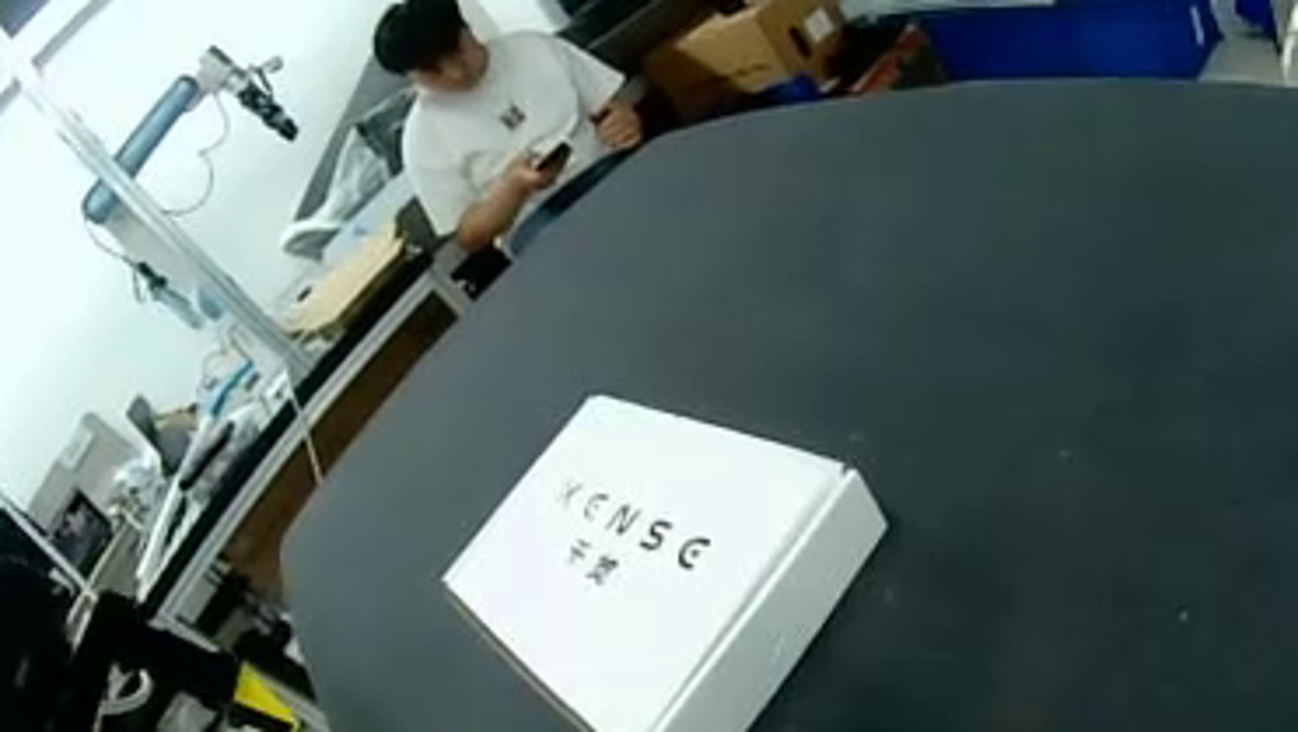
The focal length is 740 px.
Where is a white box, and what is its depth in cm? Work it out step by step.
Pixel: (666, 558)
Edges: (559, 701), (757, 443)
Span in pixels = √((757 - 559)² + (701 - 443)²) = 325 px
True span ≈ 14.2 cm
Distance = focal length · true span / span in pixels = 740 · 14.2 / 325 = 32.3 cm
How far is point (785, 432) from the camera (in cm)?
38.8
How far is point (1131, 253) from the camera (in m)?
0.330
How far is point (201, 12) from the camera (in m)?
2.121
